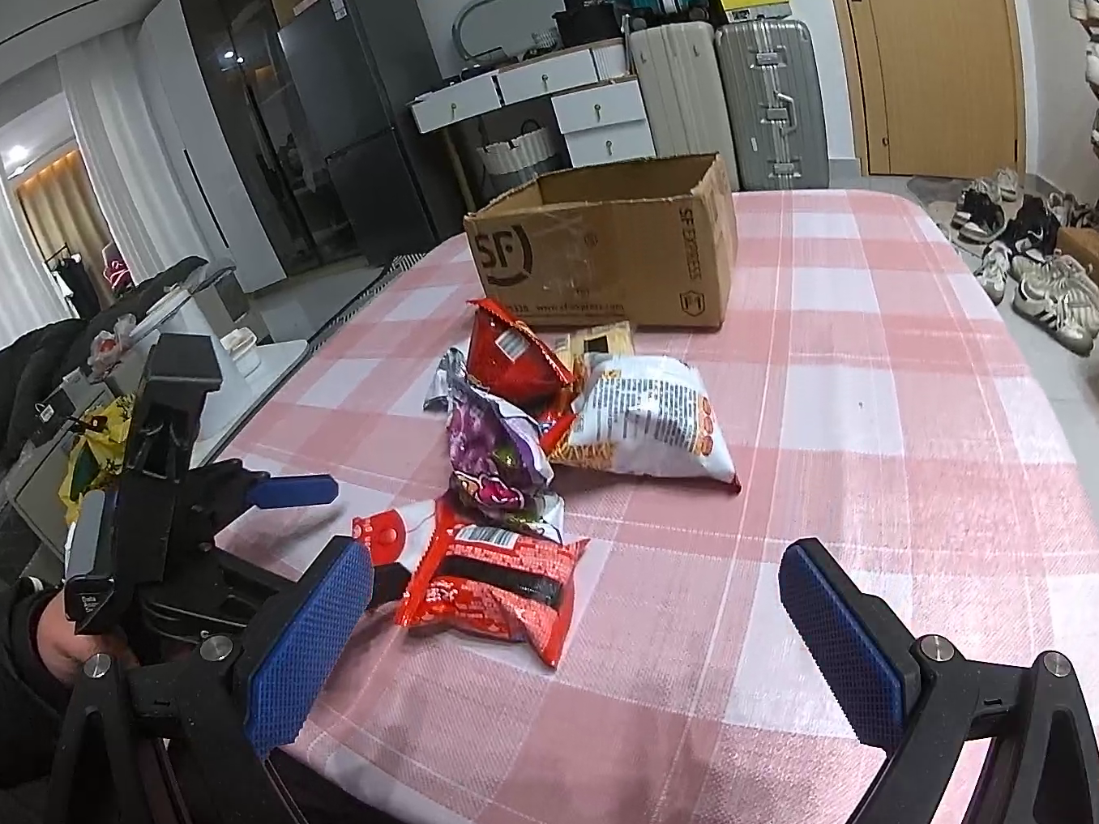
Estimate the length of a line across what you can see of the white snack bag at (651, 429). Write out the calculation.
Real size ≈ 7.0 cm
Edges: (645, 476), (661, 355)
Size in pixels = √((661 − 645)² + (476 − 355)²) = 122 px
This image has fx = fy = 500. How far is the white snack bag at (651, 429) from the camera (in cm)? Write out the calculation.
Distance = focal length × real size / size in pixels = 500 × 7.0 / 122 = 28.7 cm
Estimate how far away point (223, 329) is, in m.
1.384
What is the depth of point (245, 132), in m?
2.483
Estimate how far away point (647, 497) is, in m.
0.288
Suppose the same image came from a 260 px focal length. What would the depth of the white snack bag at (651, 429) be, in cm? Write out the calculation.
Distance = focal length × real size / size in pixels = 260 × 7.0 / 122 = 14.9 cm
